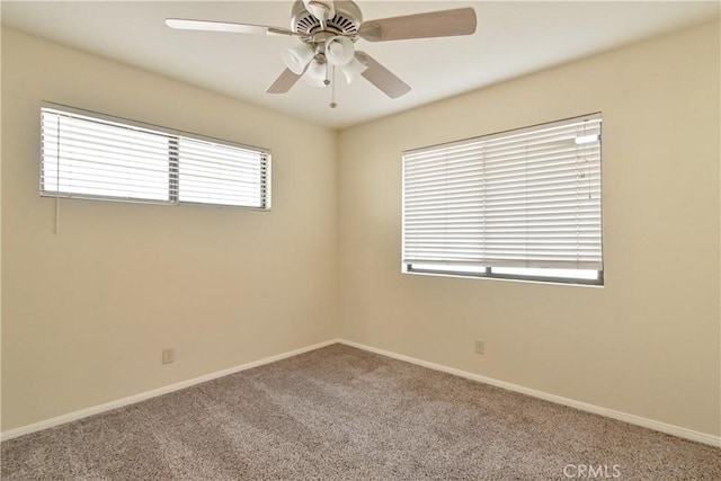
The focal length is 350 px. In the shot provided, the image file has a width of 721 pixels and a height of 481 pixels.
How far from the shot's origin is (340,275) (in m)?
4.18

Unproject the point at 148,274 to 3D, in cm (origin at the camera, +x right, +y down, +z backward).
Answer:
(-164, 26, -270)

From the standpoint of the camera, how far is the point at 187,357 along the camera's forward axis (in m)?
2.92

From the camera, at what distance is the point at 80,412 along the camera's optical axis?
7.80 ft

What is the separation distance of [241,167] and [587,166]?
288cm

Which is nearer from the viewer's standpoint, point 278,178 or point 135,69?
point 135,69

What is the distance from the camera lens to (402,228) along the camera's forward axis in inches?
142

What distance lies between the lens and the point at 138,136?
104 inches

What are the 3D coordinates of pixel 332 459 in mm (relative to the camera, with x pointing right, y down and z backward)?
(-154, 1220, -1948)

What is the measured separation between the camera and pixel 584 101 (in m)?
2.51

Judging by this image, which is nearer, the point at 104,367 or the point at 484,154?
the point at 104,367

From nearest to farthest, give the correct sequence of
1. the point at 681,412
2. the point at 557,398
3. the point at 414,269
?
the point at 681,412 < the point at 557,398 < the point at 414,269

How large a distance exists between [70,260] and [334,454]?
214 centimetres

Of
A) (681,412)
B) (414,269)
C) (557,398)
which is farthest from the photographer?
(414,269)

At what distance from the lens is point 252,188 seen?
11.2 feet

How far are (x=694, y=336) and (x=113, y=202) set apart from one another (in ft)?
12.9

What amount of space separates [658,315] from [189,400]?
130 inches

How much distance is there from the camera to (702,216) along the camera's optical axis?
2090 millimetres

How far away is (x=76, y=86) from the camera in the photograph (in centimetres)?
239

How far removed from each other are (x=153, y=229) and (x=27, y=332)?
38.6 inches

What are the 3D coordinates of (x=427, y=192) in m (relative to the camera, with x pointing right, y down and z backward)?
(0.65, -0.47, -3.41)

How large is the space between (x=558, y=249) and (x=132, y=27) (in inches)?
127

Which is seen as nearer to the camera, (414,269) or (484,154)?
(484,154)
